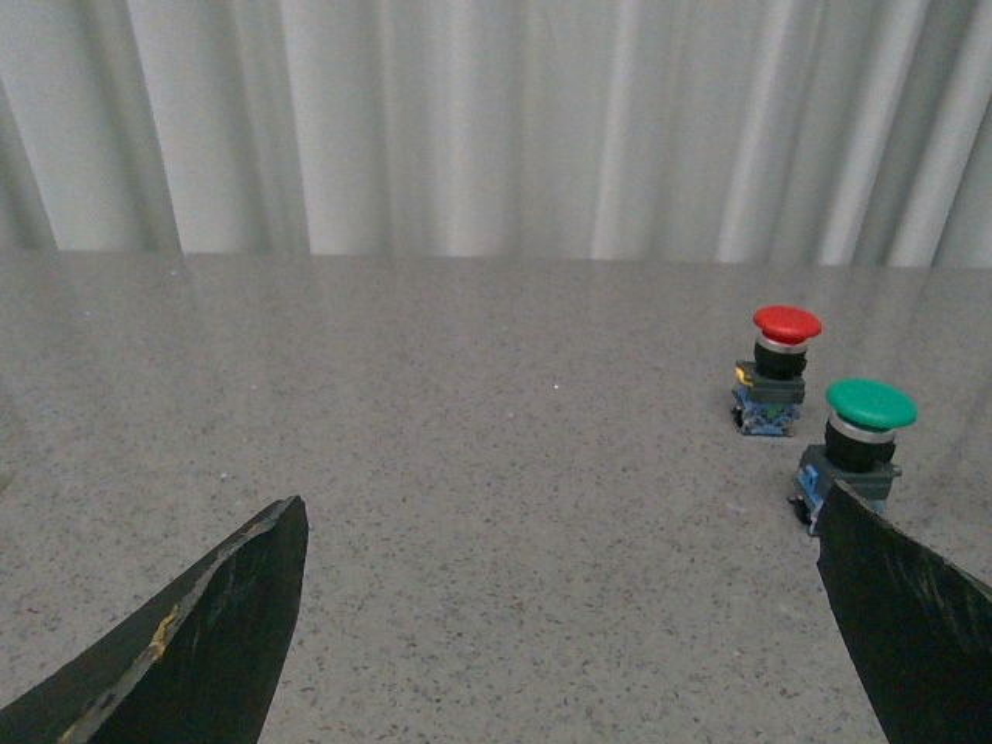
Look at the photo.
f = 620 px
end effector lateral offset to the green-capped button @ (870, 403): 16.5 cm to the right
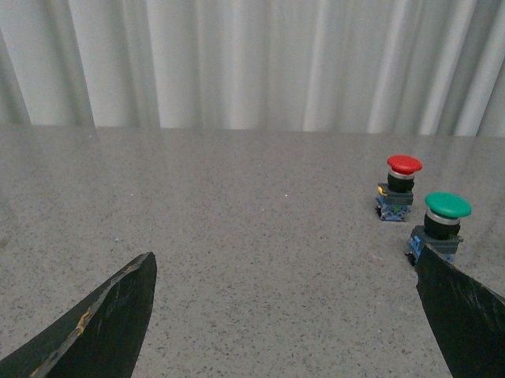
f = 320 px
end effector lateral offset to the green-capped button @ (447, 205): 16.8 cm to the right
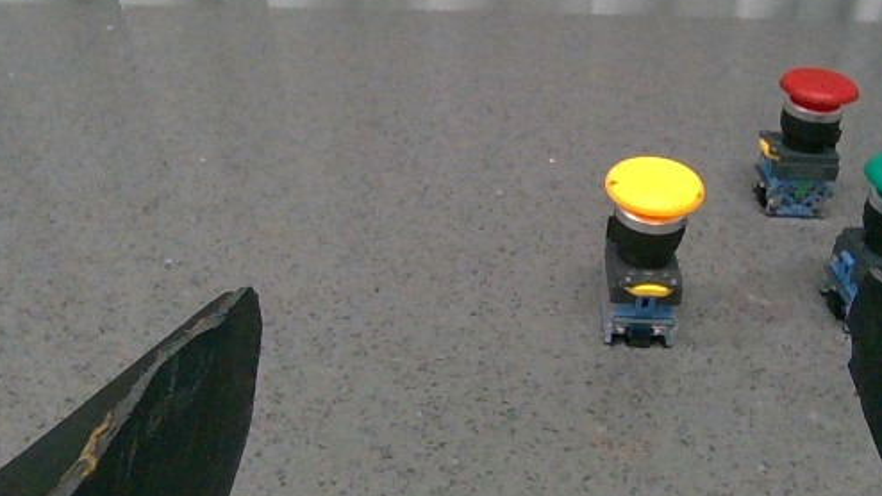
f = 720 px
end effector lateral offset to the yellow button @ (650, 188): 5.8 cm to the right
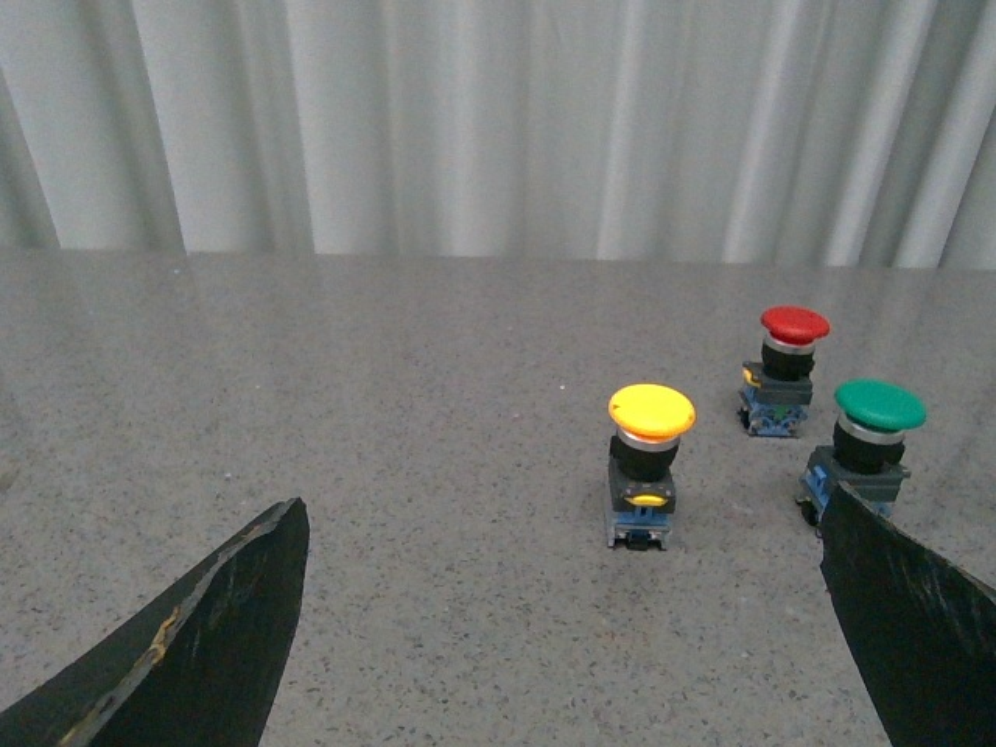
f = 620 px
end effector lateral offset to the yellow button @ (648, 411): 5.8 cm to the right
